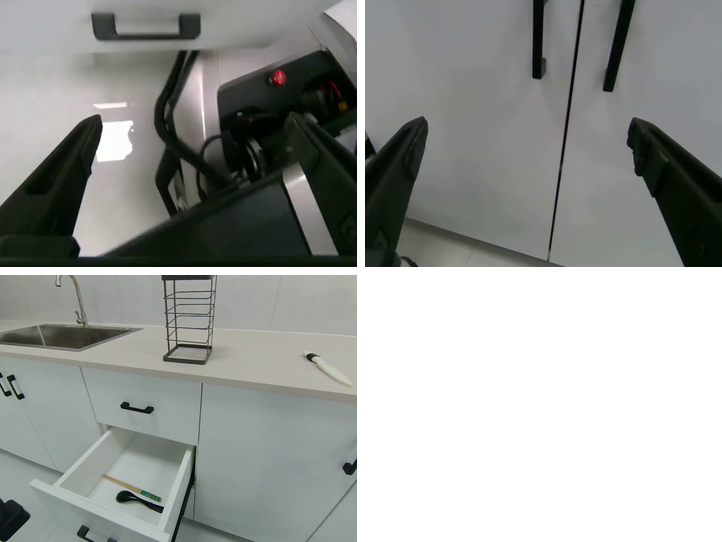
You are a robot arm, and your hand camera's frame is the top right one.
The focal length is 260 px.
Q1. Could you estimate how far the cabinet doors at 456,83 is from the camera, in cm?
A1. 36.2 cm

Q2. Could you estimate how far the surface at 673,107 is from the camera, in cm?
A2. 31.9 cm

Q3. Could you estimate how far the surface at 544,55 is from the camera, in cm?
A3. 30.9 cm

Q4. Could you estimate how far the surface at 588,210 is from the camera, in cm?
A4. 47.6 cm

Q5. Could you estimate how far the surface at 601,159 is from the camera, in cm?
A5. 39.3 cm

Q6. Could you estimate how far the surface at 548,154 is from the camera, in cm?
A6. 40.9 cm

